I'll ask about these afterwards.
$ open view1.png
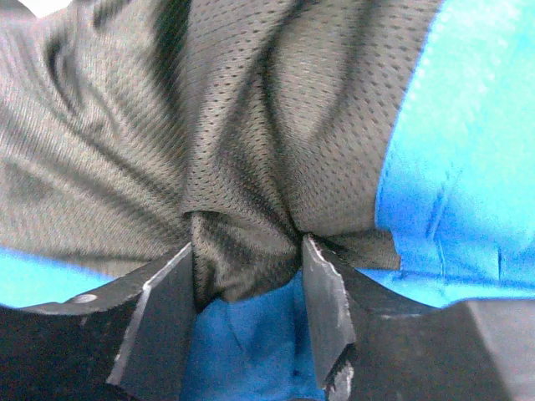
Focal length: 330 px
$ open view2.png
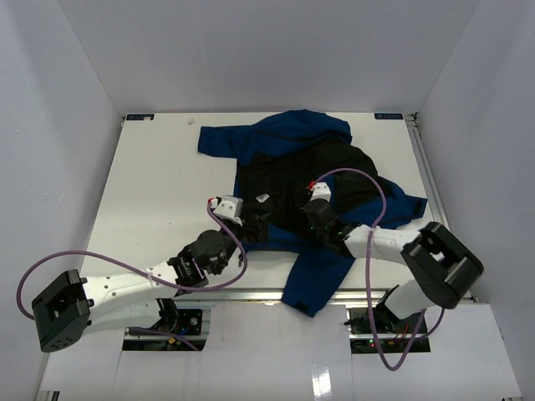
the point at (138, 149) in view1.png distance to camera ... 15 cm
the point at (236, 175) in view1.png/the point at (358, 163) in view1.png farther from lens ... the point at (236, 175) in view1.png
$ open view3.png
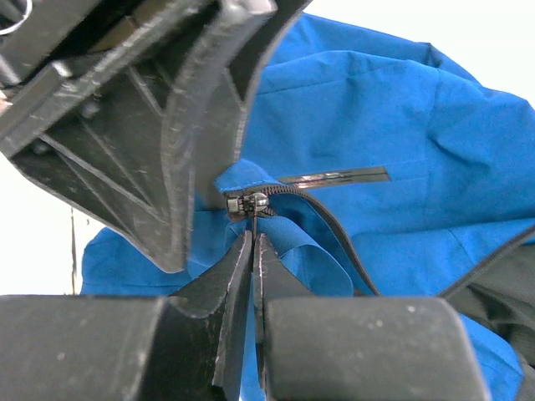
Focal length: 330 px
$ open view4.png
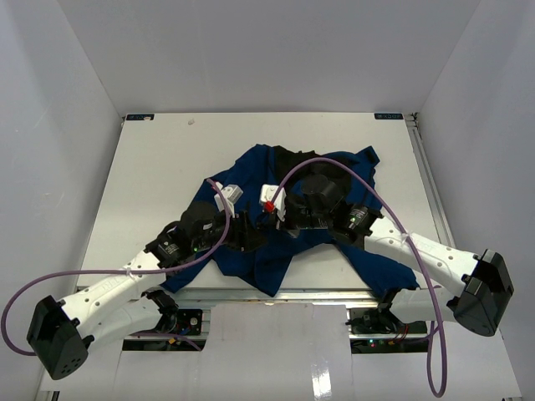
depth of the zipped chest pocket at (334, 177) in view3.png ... 33 cm
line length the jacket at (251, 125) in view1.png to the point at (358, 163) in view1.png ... 4 cm
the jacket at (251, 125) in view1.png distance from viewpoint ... 13 cm
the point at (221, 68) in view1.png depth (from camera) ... 12 cm
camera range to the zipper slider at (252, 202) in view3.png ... 15 cm
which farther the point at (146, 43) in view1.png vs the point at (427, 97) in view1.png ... the point at (146, 43) in view1.png
